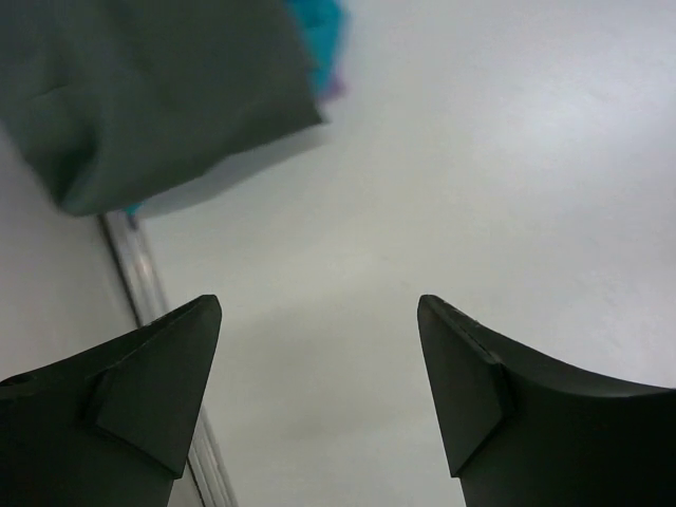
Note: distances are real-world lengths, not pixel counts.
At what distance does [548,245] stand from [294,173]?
0.191m

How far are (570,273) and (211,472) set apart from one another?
345 millimetres

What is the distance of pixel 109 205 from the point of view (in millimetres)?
317

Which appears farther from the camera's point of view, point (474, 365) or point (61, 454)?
point (474, 365)

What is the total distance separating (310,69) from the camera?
258mm

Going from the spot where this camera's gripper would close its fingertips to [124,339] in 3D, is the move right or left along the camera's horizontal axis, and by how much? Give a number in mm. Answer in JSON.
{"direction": "left", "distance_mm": 46}

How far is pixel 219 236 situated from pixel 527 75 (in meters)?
0.258

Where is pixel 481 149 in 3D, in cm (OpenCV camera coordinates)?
(10.5, -7.6, 28.4)

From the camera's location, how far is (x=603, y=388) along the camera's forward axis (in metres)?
0.063

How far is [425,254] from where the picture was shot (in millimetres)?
302

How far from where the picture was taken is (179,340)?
11.2 centimetres

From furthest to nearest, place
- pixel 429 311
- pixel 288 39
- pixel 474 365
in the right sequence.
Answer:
1. pixel 288 39
2. pixel 429 311
3. pixel 474 365

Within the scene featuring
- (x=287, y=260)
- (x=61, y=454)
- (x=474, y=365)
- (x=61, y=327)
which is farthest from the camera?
(x=61, y=327)

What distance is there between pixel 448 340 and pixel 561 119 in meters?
0.228

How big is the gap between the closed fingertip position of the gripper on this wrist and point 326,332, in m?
0.185

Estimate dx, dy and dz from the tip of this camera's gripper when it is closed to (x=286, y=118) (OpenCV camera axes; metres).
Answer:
(-0.024, -0.110, 0.124)

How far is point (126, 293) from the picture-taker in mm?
381

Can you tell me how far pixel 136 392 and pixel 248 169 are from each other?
26.5 centimetres

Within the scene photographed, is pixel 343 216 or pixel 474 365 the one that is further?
pixel 343 216

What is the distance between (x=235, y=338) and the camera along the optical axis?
35.3 cm

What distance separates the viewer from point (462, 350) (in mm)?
99

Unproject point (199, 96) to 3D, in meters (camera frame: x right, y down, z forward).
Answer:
(-0.085, -0.106, 0.267)

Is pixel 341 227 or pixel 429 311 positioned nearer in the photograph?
pixel 429 311

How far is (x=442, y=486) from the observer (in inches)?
12.56

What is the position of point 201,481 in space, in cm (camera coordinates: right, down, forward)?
(-12.1, 20.7, 38.2)

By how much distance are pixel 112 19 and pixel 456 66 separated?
23.5cm

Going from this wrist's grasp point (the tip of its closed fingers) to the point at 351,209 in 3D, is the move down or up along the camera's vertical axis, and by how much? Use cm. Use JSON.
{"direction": "up", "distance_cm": 5.4}
